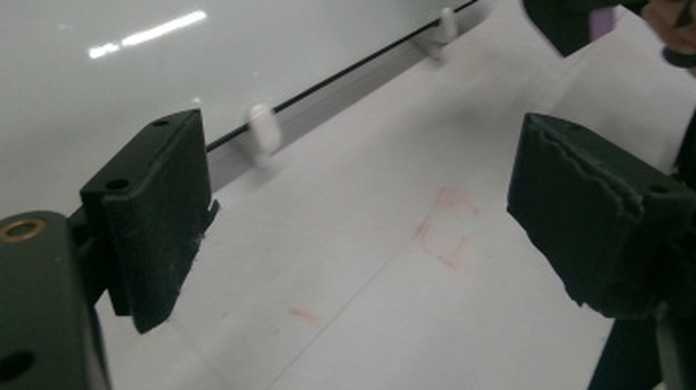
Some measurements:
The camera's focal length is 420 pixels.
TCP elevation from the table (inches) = 3.8
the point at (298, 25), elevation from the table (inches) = 2.1
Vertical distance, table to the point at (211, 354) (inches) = 0.0
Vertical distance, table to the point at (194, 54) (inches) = 2.2
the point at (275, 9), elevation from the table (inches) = 2.4
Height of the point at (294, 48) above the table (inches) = 1.8
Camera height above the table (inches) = 7.0
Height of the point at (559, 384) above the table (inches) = 0.0
